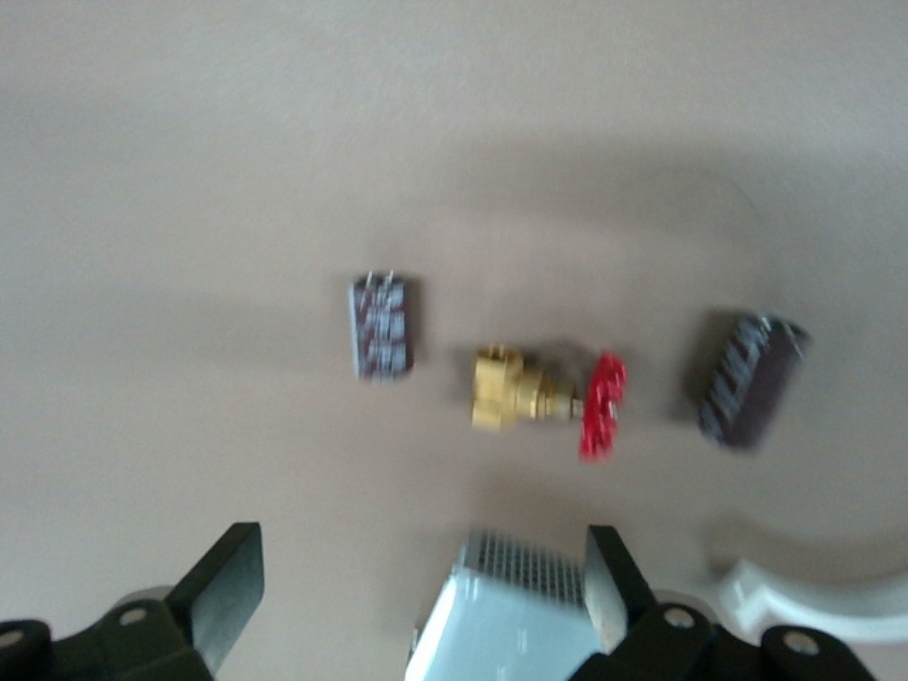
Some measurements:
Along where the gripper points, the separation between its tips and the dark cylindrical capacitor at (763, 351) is 8.6 cm.
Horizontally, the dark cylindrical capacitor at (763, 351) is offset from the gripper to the right.
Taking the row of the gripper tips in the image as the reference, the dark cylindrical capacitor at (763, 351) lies above it.
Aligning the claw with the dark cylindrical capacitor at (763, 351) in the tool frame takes 14.7 cm to the right and 5.3 cm up.
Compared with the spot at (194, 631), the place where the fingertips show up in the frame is higher.
